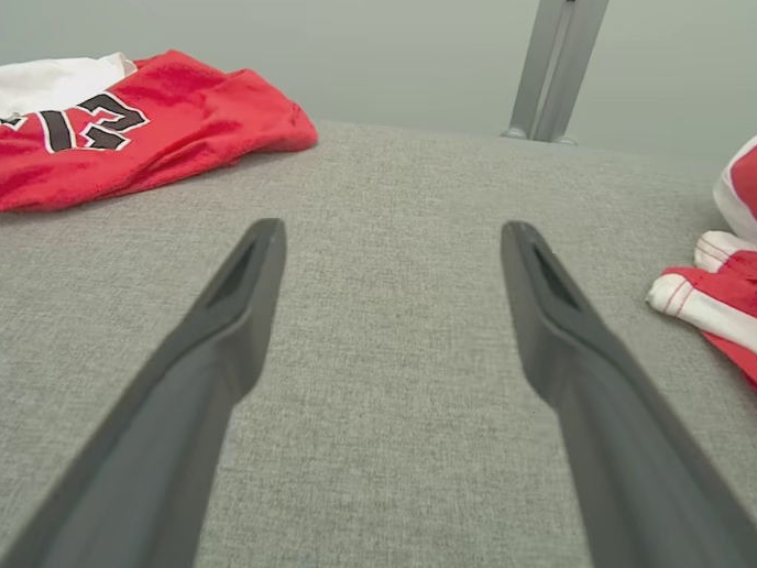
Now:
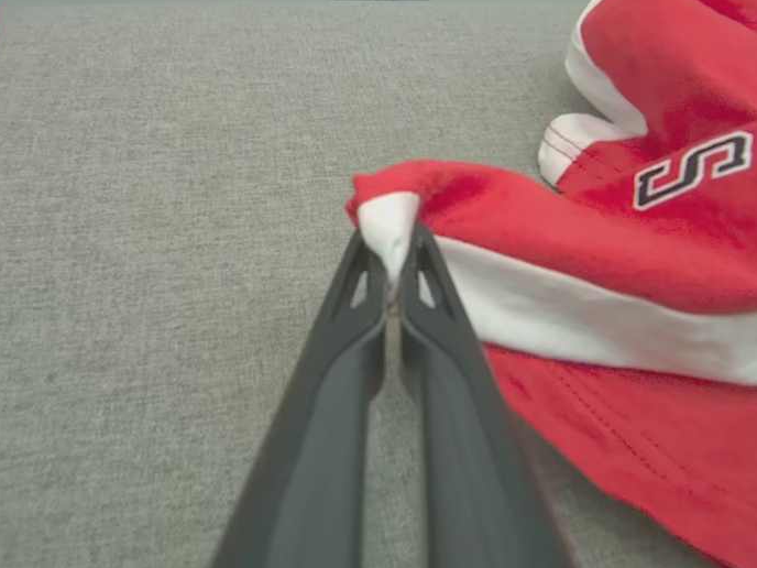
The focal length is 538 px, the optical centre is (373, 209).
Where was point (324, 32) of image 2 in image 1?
[527, 159]
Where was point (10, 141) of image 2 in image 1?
[347, 195]
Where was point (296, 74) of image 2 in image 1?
[513, 183]
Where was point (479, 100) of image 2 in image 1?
[642, 216]
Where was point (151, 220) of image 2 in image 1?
[438, 250]
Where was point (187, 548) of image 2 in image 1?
[483, 409]
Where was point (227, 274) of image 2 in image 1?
[487, 286]
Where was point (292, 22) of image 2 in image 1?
[503, 150]
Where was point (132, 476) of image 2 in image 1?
[449, 370]
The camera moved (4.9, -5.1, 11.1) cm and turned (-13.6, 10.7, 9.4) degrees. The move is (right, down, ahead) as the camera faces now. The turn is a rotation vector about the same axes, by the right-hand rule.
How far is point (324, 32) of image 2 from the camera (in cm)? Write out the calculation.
Match in image 1: (527, 159)
Lens distortion: small
With the camera's turn undone = (527, 159) rotated by (13.6, -10.7, -9.4) degrees = (407, 12)
Disparity in x = 407 - 324 = 83 px
Pixels from centre = 407 - 373 = 34 px
Depth = (focal length · move right - pixels from centre · move ahead) / disparity = (538 · 4.9 - 34 · 11.1) / 83 = (2636.2 - 377.4) / 83 = 2258.8 / 83 = 27.2 cm
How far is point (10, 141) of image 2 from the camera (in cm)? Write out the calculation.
Match in image 1: (347, 195)
Lens distortion: small
With the camera's turn undone = (347, 195) rotated by (13.6, -10.7, -9.4) degrees = (228, 75)
Disparity in x = 228 - 10 = 218 px
Pixels from centre = 228 - 373 = -145 px
Depth = (focal length · move right - pixels from centre · move ahead) / disparity = (538 · 4.9 - (-145) · 11.1) / 218 = (2636.2 - (-1609.5)) / 218 = 4245.7 / 218 = 19.5 cm
